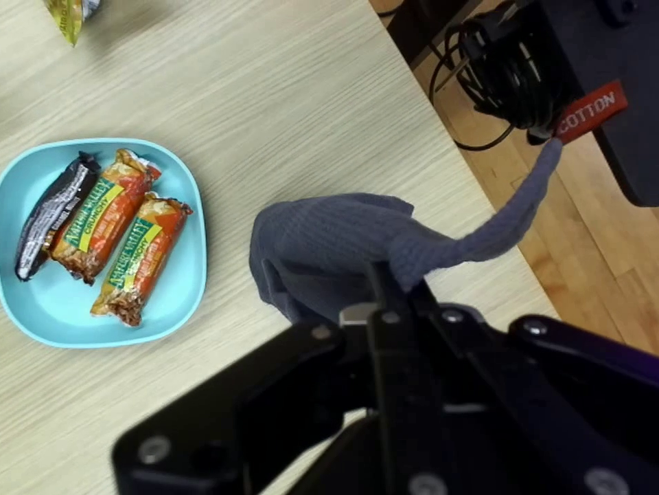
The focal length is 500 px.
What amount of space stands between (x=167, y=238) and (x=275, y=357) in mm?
368

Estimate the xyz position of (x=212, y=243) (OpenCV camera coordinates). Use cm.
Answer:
(-11.5, -0.4, 48.4)

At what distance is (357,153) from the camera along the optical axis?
49.7 cm

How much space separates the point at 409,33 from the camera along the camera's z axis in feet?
2.773

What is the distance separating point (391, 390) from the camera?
91 mm

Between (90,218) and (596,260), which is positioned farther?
(596,260)

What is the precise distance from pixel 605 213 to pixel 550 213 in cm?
14.8

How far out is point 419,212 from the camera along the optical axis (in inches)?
20.05

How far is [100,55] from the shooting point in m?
0.460

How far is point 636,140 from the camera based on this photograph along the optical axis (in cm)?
43.9

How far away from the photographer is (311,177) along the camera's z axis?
0.493 m

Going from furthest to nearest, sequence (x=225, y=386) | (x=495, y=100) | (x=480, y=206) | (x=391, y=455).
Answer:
(x=495, y=100), (x=480, y=206), (x=225, y=386), (x=391, y=455)

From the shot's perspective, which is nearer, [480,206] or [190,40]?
[190,40]

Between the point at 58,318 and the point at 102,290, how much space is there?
5.8cm

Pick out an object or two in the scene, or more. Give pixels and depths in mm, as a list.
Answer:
- red tag [590, 113]: 425 mm

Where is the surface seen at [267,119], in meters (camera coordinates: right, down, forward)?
(-0.061, -0.125, 0.484)

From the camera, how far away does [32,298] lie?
0.456 meters

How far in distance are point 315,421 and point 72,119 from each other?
44.6 centimetres
